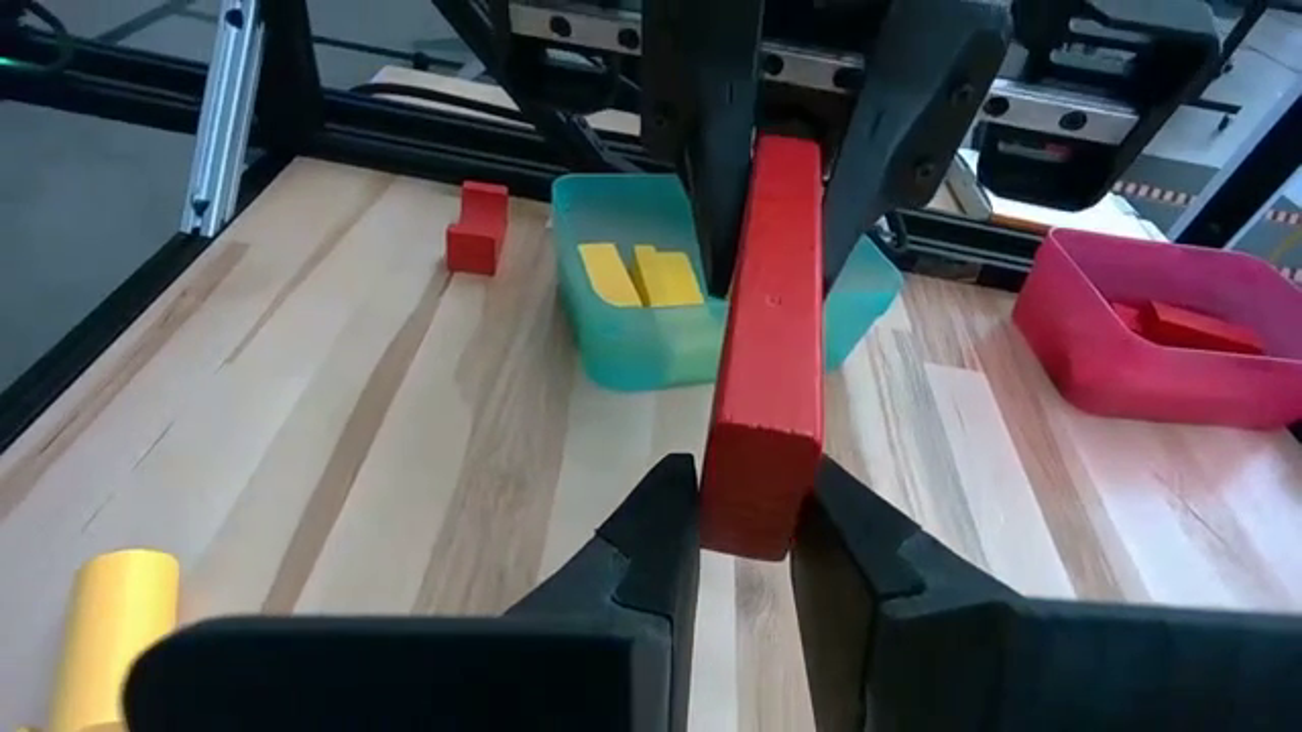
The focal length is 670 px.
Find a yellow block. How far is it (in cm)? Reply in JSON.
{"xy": [129, 580], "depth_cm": 22.1}
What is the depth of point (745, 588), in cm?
29.6
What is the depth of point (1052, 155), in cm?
19.5
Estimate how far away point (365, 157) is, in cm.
48.1
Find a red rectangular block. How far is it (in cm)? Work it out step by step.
Location: (1182, 328)
Opposite edges: (1142, 320), (1258, 340)
Span in pixels = √((1258 − 1142)² + (340 − 320)²) = 118 px
Actual span ≈ 8.4 cm
Distance = focal length × actual span / span in pixels = 670 × 8.4 / 118 = 47.7 cm
